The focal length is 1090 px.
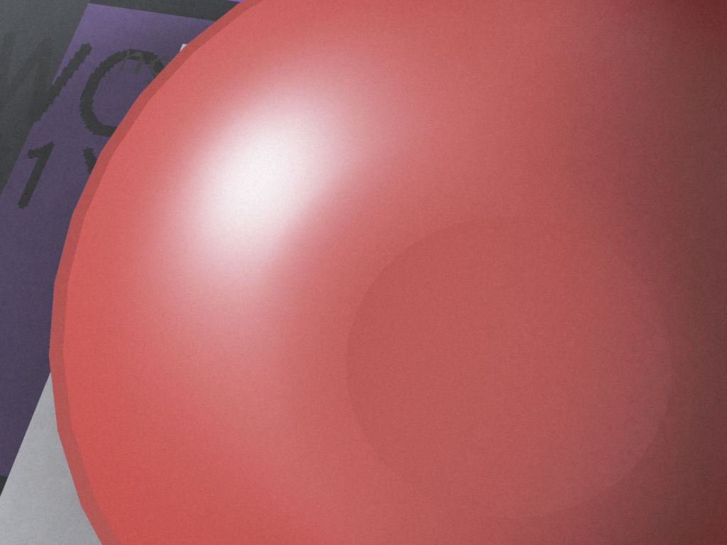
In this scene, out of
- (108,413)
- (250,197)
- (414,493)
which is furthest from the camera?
(250,197)

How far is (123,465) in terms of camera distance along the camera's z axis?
0.228m

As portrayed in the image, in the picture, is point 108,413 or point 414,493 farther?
point 414,493

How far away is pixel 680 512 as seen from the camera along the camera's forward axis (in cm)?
24.3

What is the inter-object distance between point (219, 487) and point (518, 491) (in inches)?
2.69

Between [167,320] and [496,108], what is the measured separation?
4.02 inches

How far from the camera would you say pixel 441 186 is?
0.287m

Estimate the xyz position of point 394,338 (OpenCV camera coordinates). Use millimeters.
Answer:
(8, 16, 271)

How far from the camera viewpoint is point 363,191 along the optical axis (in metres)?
0.286

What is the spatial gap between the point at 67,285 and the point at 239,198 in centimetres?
5.6

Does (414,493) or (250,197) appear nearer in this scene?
(414,493)

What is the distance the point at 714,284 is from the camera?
0.266 m

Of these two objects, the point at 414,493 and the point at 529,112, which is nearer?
the point at 414,493

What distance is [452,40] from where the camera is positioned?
282 millimetres

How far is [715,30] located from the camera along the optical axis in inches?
10.31

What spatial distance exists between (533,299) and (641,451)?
0.046m

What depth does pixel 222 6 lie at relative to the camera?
33.0 centimetres

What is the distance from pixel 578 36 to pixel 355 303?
0.088 metres

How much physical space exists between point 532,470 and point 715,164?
8.8 centimetres

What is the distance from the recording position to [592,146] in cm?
28.2

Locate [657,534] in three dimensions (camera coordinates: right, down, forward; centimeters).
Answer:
(6.5, 5.8, 24.1)

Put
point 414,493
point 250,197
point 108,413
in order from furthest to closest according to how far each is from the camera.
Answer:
point 250,197 > point 414,493 > point 108,413

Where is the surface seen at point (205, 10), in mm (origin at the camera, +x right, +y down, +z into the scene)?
(-48, -79, 330)
